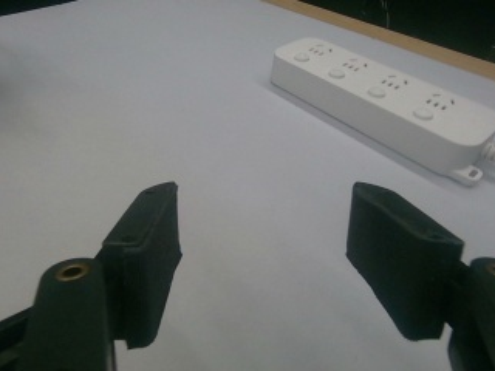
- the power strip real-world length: 7.4 inches
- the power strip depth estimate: 9.8 inches
